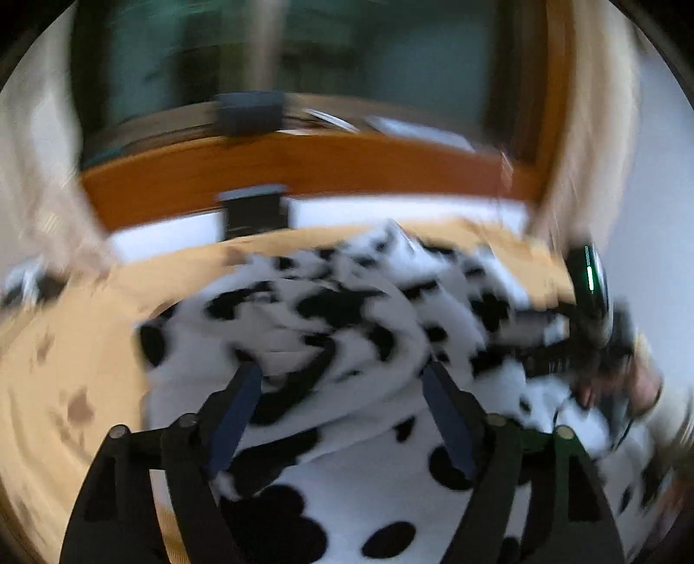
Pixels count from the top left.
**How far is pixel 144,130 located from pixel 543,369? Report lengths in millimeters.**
650 mm

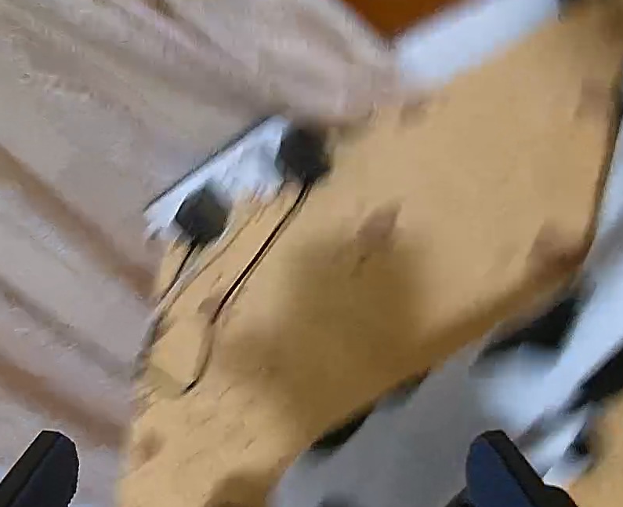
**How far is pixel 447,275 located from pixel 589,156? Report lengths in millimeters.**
131 mm

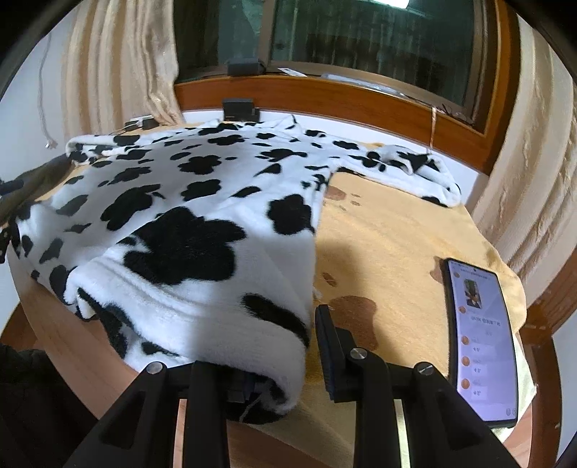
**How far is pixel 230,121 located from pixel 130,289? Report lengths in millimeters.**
679 mm

